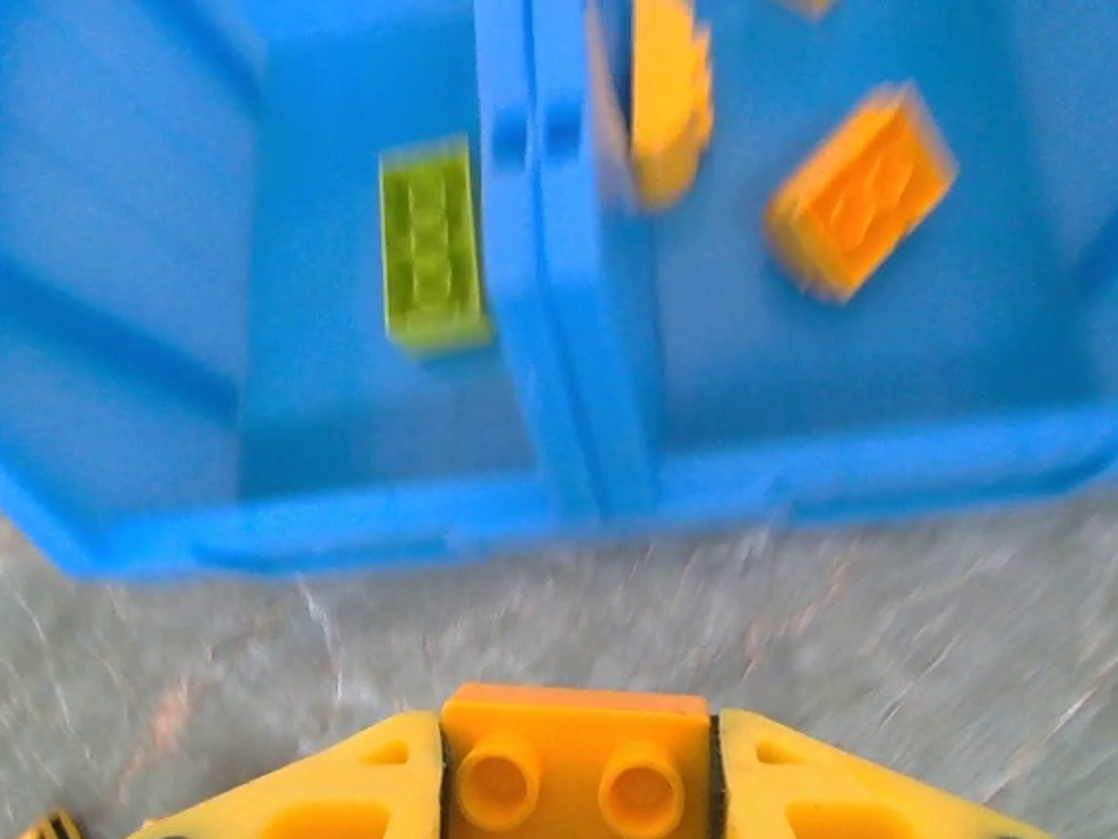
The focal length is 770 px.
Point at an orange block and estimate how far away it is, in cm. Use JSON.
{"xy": [843, 211], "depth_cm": 22.2}
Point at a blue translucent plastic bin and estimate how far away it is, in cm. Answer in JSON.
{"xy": [183, 397], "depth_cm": 25.0}
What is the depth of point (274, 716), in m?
0.247
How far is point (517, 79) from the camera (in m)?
0.153
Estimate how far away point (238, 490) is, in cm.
26.7
